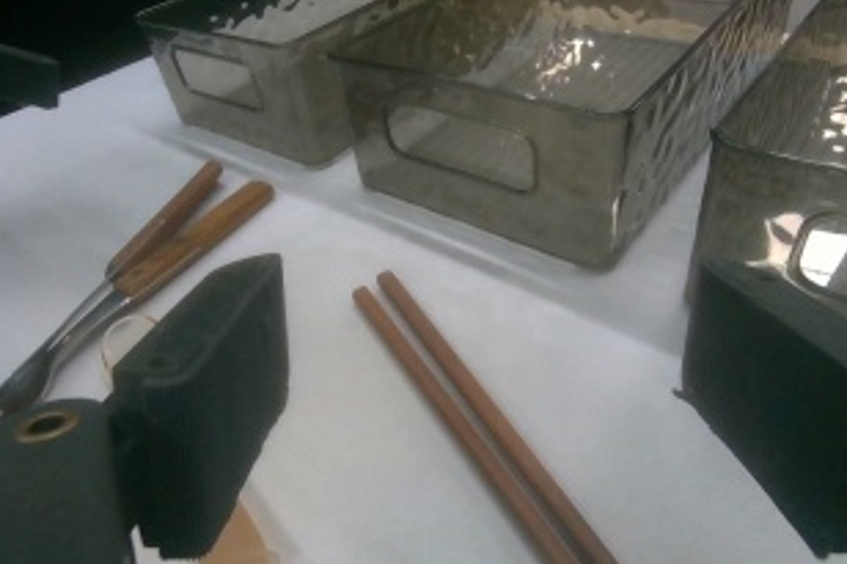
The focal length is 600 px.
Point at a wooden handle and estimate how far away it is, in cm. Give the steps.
Pixel: (224, 218)
Endpoints: (124, 293), (268, 187)
Size in pixels = √((268 − 124)² + (293 − 187)²) = 179 px
Physical size ≈ 9.3 cm
Depth = focal length × physical size / size in pixels = 600 × 9.3 / 179 = 31.2 cm
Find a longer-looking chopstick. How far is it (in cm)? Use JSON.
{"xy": [595, 554], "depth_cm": 16.9}
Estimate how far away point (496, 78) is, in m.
0.412
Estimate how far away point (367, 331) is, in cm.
25.1
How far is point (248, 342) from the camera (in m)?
0.081
